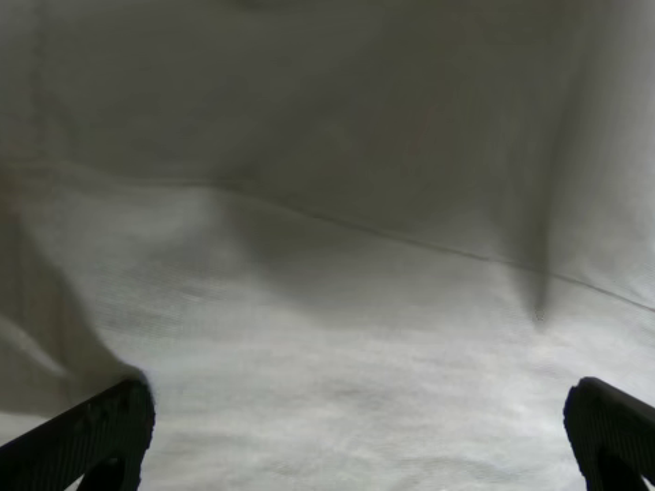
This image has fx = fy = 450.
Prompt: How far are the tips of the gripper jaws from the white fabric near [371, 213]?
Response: 41 millimeters

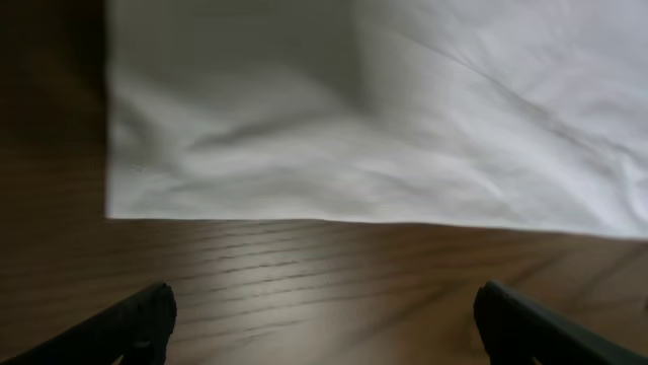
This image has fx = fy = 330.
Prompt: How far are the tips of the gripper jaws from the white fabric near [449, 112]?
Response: 116 millimeters

